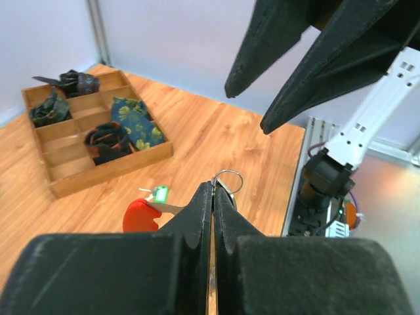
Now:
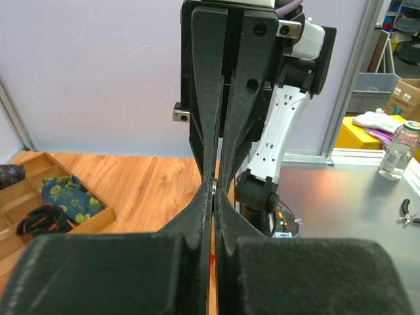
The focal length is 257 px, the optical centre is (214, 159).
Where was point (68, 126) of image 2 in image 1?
[145, 48]
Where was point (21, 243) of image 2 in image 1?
[87, 153]
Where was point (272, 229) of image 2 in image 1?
[329, 215]
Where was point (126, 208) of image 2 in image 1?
[185, 147]
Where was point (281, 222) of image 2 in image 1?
[340, 211]
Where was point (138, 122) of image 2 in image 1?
[216, 61]
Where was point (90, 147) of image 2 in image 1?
[161, 75]
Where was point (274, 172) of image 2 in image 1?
[358, 160]
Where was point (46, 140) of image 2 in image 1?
[122, 57]
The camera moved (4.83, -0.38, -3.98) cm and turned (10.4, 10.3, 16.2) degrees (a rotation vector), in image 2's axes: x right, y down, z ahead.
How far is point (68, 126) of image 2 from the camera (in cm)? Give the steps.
Same point in image 1: (145, 48)
Lens distortion: small
With the camera's turn undone = (145, 48) rotated by (-10.4, -10.3, -16.2) degrees = (75, 123)
Shift in x = 75 - 68 = 7 px, too small to triangulate
Depth by eye ≈ 84.8 cm
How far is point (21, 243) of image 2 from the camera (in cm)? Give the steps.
Same point in image 1: (87, 153)
Lens distortion: small
With the camera's turn undone = (87, 153) rotated by (-10.4, -10.3, -16.2) degrees = (30, 250)
Shift in x = 30 - 21 = 9 px, too small to triangulate
Depth by eye ≈ 53.8 cm
